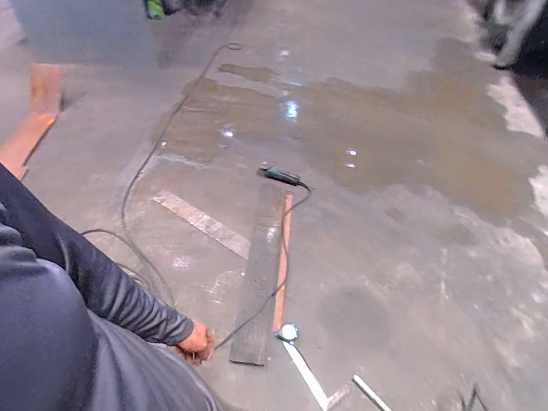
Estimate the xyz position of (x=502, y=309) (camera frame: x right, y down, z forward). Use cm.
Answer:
(108.4, 49.7, 136.1)

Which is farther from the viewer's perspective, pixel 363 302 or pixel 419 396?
pixel 363 302

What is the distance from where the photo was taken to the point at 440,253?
153.1cm

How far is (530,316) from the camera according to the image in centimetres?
133.6

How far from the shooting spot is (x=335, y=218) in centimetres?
172.2

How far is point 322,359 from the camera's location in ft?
4.11

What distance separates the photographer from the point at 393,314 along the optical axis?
134.1 cm

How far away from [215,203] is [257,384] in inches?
41.96

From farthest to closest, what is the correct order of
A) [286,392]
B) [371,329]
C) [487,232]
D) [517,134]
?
[517,134] → [487,232] → [371,329] → [286,392]

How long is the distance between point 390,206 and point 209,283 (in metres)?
1.16

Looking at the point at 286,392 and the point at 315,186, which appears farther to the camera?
the point at 315,186

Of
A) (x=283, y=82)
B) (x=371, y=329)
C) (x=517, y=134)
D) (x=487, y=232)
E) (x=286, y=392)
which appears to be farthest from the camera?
(x=283, y=82)

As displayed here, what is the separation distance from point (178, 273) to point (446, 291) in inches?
53.41

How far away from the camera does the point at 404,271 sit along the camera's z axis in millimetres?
1468

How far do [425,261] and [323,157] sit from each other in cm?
90.3

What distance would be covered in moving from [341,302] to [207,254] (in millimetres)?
736

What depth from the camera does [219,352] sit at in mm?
1230

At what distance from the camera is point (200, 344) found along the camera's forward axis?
2.024 feet

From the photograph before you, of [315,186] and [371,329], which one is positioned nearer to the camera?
[371,329]

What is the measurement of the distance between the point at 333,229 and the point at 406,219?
1.442 feet

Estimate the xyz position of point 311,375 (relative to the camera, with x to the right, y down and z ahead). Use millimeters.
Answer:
(157, 714, 1205)

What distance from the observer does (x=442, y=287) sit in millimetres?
1421

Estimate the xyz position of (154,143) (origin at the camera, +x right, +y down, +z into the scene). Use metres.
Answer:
(-1.000, -0.520, 2.399)
